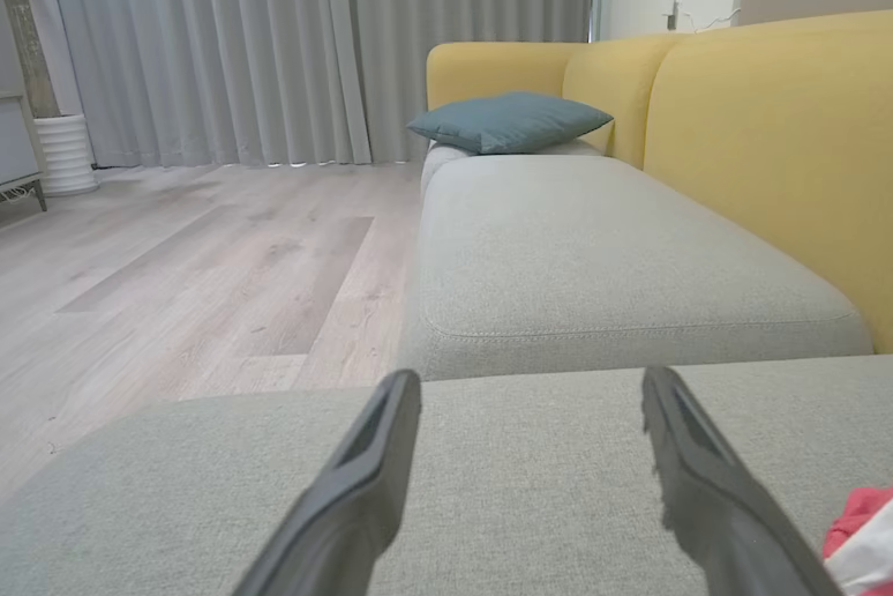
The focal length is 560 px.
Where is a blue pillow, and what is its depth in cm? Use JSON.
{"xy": [519, 123], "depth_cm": 163.2}
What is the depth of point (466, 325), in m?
0.620
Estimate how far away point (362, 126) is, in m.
3.501
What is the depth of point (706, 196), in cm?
119.6
